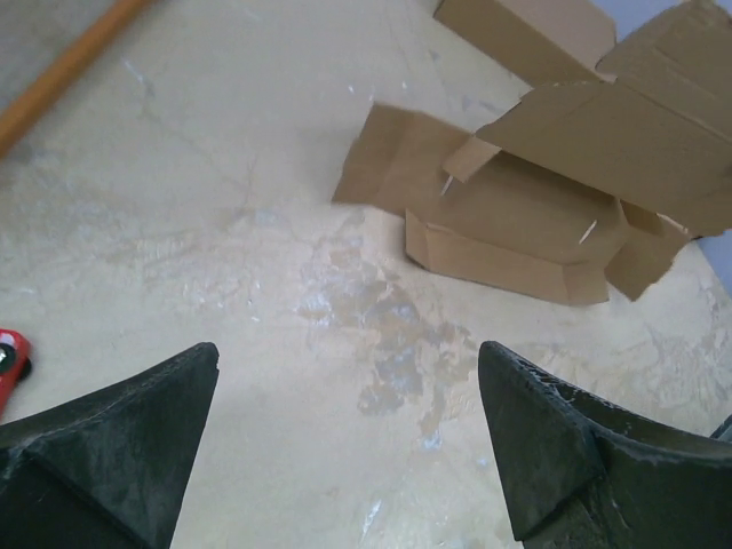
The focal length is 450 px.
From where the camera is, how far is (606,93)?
0.258 meters

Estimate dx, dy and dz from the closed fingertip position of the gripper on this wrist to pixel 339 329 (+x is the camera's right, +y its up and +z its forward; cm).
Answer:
(-1.6, -1.4, 18.7)

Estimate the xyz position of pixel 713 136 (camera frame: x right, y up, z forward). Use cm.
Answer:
(21.9, 9.1, 28.2)

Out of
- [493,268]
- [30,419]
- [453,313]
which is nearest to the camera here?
[30,419]

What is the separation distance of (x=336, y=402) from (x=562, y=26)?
567mm

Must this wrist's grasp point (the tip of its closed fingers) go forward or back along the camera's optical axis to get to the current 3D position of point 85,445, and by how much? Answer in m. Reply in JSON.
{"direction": "back", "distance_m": 0.070}

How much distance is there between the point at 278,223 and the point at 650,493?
0.316 meters

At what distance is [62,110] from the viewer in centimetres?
30.6

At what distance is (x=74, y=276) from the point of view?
27.0cm

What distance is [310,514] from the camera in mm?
278

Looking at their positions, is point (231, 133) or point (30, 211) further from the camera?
point (231, 133)

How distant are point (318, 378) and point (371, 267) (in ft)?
0.343

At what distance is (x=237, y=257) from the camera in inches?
12.67

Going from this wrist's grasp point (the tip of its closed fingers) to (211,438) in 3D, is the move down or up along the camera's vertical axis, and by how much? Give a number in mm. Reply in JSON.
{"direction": "down", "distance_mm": 73}

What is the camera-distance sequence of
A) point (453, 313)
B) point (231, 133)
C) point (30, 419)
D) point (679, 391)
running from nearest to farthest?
point (30, 419)
point (231, 133)
point (453, 313)
point (679, 391)

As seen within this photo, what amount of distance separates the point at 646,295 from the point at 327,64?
17.90 inches

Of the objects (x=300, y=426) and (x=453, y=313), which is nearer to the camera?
(x=300, y=426)

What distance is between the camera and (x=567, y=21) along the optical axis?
1.948 feet

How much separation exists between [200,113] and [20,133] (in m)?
0.123

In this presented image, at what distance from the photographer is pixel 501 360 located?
127 millimetres

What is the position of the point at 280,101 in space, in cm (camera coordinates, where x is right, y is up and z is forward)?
(-8.2, 15.9, 39.7)

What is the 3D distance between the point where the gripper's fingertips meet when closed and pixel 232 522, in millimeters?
176

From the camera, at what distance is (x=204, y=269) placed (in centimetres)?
30.7

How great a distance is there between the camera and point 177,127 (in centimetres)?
34.1

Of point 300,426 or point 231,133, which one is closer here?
point 300,426

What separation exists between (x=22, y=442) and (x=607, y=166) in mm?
353

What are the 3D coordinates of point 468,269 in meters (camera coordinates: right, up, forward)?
(0.091, 0.008, 0.419)
